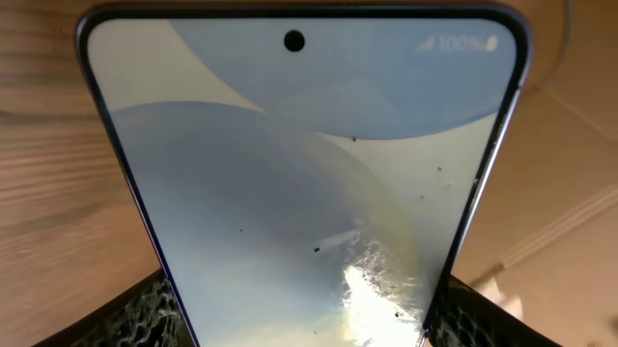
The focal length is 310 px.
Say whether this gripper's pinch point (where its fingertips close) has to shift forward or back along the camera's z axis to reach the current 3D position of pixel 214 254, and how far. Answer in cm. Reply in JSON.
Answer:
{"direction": "back", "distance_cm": 1.7}

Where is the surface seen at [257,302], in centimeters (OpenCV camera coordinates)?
(-1.5, 3.6, 8.8)

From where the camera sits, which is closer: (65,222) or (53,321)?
(65,222)

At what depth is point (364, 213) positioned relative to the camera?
7.0 centimetres

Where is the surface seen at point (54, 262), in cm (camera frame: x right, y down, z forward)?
(-14.3, 5.0, 17.4)

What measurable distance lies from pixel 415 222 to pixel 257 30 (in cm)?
5.1

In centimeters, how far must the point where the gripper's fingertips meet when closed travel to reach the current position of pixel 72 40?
10.7

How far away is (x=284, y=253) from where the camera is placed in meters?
0.08

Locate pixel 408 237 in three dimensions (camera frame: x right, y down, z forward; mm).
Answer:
(23, 15, 73)

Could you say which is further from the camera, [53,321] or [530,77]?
[530,77]

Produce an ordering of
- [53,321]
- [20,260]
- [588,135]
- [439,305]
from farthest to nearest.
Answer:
[588,135] → [53,321] → [20,260] → [439,305]

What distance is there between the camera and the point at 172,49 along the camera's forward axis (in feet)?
0.18

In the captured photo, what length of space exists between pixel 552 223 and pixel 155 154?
0.97 metres

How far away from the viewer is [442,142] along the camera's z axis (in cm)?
6.1

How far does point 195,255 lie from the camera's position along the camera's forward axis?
7.9 centimetres

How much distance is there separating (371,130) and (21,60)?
0.10 metres

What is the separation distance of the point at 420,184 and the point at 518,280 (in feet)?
3.27

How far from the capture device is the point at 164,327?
0.08 meters

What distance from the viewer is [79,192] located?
14.9cm

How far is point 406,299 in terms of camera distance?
3.31 inches

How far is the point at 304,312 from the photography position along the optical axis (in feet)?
0.29

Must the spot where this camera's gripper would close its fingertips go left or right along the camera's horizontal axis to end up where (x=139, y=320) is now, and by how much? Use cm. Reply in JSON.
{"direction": "left", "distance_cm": 3.8}

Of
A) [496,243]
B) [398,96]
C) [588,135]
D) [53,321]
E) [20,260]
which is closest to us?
[398,96]

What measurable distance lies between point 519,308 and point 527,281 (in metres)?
0.09

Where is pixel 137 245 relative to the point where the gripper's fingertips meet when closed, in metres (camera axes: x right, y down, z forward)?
(-0.126, 0.019, 0.135)

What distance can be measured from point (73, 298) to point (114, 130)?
8.94 inches

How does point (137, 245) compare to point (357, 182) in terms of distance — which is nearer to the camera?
point (357, 182)
